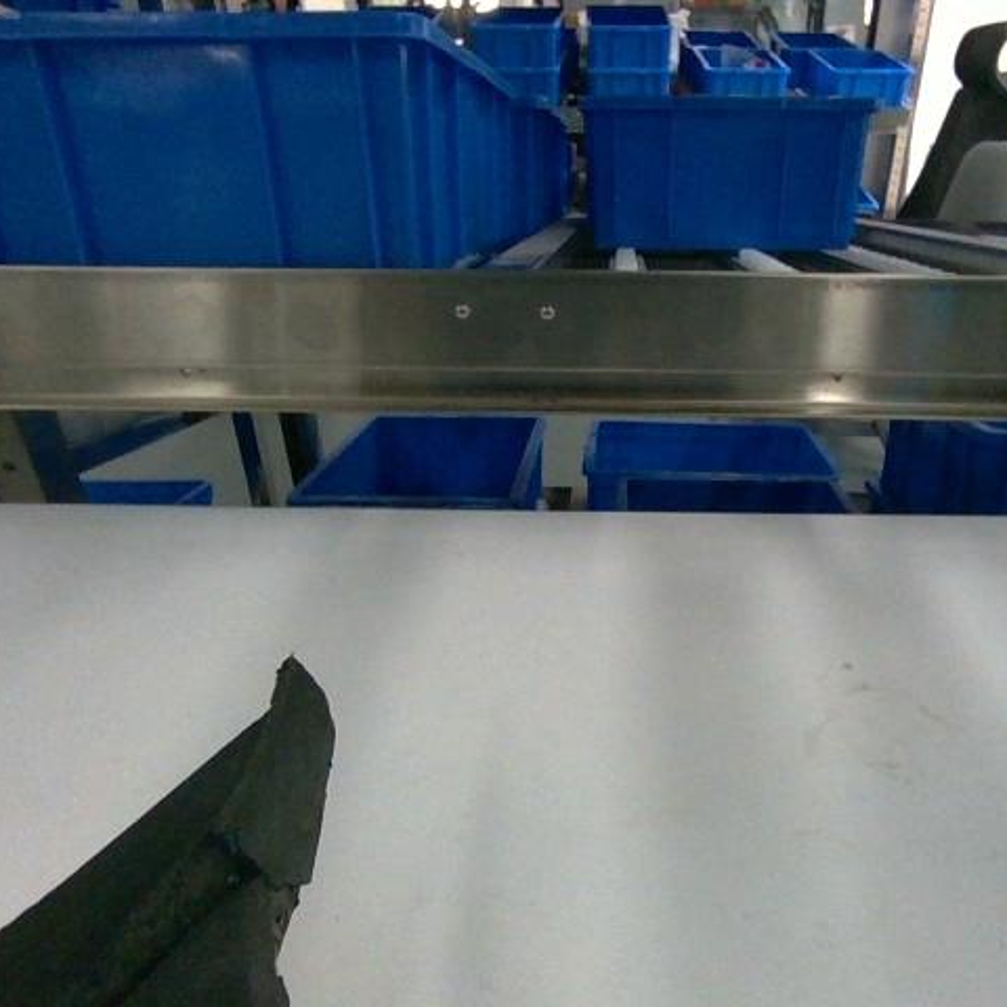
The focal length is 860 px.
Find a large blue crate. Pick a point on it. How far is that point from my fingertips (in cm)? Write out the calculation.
Where the fingertips would meet: at (689, 716), depth ~ 10.0 cm
Large blue crate: at (670, 158), depth ~ 96.8 cm
Forward = object depth - fingertip depth = 96.8 - 10.0 = 86.8 cm
Right of the fingertips ~ 5.3 cm
Down from the fingertips ~ -43.8 cm
Total distance = sqrt(forward**2 + right**2 + down**2) = sqrt(86.8**2 + 5.3**2 + (-43.8)**2) = 97.4 cm
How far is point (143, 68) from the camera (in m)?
0.521
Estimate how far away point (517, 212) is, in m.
0.939
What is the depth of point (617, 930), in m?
0.350
